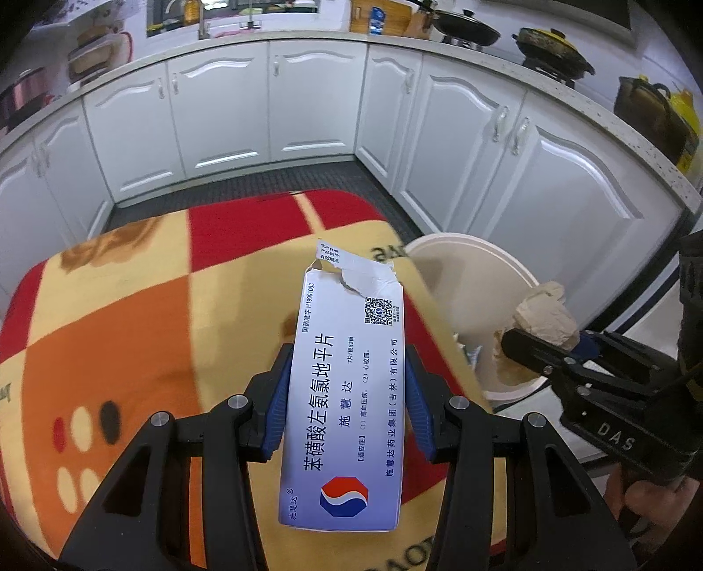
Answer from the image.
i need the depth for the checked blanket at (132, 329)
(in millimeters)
Around 178 mm.
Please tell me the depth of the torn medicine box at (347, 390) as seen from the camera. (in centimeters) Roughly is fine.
Roughly 10 cm.
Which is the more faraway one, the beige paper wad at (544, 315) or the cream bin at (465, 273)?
Looks like the cream bin.
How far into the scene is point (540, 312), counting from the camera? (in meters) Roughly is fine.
The camera is 0.13 m from point (540, 312).
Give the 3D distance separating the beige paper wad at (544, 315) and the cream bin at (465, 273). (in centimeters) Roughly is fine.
roughly 33 cm
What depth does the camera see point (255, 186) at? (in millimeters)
It's roughly 1218 mm from the lens.
